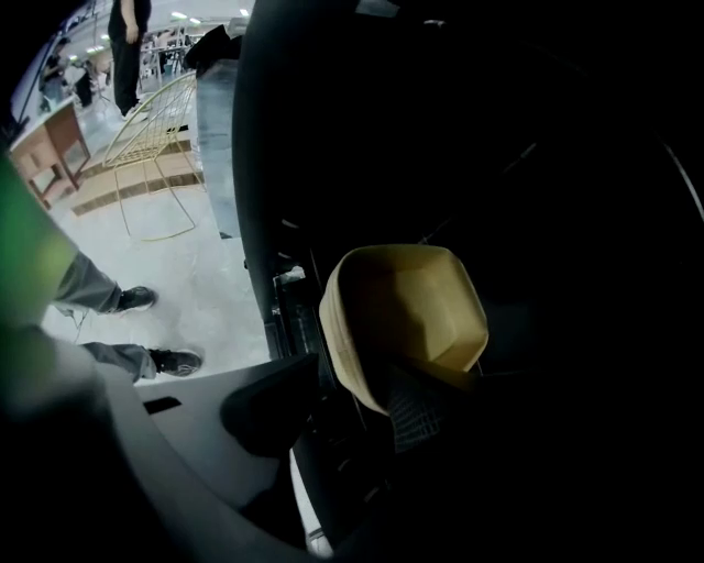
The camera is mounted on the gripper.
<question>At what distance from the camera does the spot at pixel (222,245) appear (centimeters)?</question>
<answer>73 centimeters</answer>
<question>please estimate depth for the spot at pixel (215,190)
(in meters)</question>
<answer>0.50 meters</answer>
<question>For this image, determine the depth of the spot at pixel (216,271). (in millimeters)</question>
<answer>673 millimeters</answer>
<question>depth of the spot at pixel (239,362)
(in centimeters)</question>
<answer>58 centimeters</answer>
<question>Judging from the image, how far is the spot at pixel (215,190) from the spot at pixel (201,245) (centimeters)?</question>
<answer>35 centimeters</answer>
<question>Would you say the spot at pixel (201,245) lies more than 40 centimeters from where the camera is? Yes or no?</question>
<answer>yes</answer>
